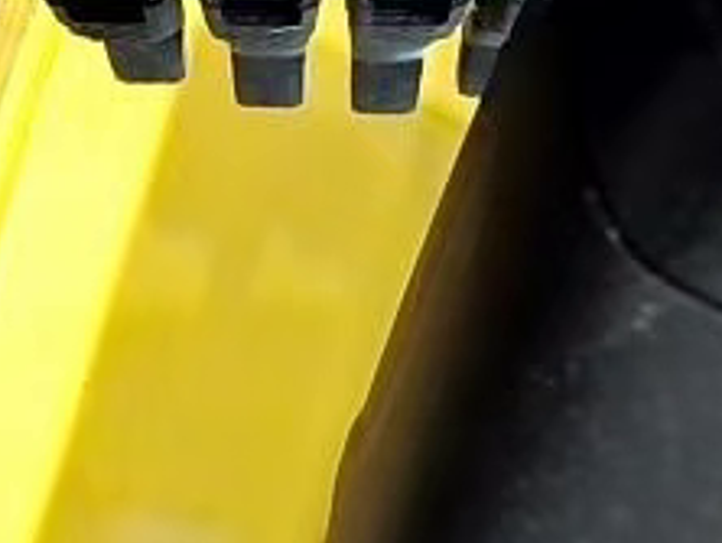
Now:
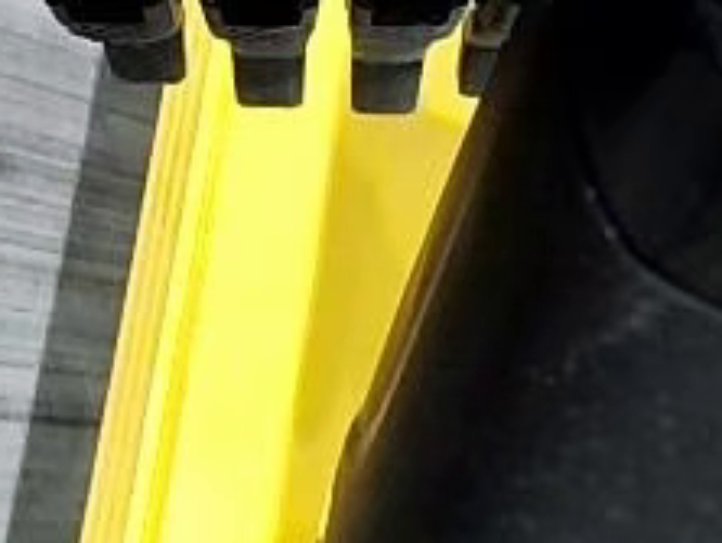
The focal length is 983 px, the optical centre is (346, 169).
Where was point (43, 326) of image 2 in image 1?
out of view
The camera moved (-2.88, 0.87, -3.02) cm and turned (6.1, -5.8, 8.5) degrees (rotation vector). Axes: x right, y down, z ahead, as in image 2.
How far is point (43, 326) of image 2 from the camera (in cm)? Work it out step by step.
In image 1: out of view, so can't triangulate
Estimated depth ≈ 67.9 cm
